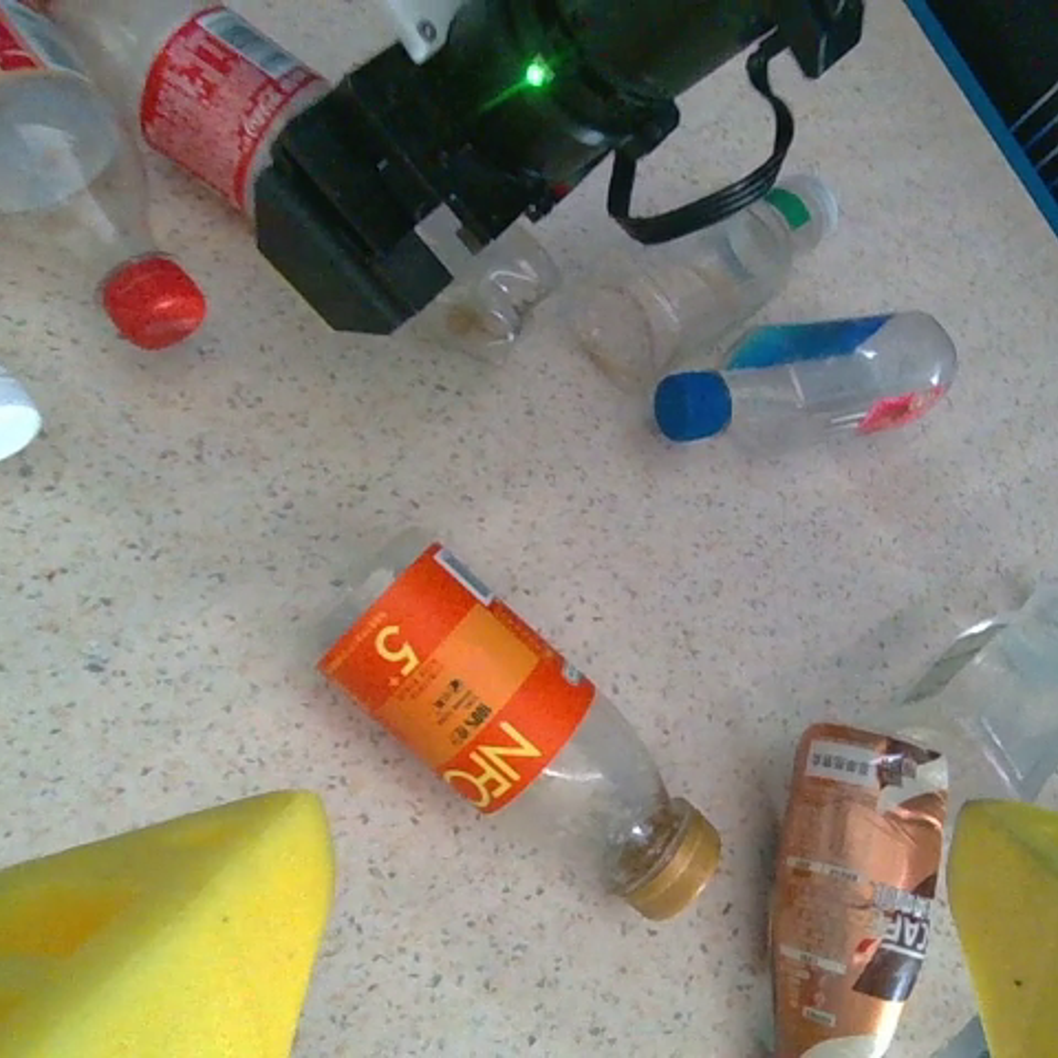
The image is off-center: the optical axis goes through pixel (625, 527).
Suppose the camera sits at the origin with axes x forward, y left, z up. Where, in centimetres, is the pink-labelled bottle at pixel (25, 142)?
(28.3, 20.0, 12.9)
